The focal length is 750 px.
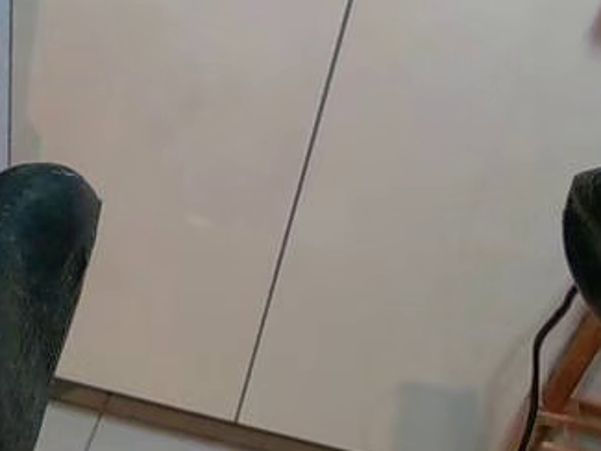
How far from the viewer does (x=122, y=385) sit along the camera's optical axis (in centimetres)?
85.0

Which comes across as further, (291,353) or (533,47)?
(291,353)

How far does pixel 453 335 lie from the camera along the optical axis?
0.749 m

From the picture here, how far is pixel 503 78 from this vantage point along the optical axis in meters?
0.586

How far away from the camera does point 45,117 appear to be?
0.654 m

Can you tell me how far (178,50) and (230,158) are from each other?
10.9 cm

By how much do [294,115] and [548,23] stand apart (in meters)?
0.215

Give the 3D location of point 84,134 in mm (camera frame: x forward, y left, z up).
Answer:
(661, 196, 83)

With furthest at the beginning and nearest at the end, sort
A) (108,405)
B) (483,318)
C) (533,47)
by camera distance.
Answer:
1. (108,405)
2. (483,318)
3. (533,47)

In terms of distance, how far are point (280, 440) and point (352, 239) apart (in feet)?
1.220

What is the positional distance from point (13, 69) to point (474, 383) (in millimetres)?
540

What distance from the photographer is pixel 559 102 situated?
591 mm

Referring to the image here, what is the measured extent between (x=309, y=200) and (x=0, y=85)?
29.5 centimetres

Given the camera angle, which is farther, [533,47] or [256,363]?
[256,363]

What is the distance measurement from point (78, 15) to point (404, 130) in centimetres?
28.9

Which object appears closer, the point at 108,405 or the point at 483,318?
the point at 483,318

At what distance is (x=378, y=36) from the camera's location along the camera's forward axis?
1.908 ft

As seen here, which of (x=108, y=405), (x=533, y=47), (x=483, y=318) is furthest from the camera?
(x=108, y=405)

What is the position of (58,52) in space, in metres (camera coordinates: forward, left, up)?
(0.616, 0.207, 0.147)

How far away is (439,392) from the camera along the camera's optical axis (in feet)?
2.610

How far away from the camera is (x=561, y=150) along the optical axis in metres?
0.614

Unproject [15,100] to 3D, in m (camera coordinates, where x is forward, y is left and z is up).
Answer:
(0.647, 0.255, 0.111)

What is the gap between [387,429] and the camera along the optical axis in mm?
835
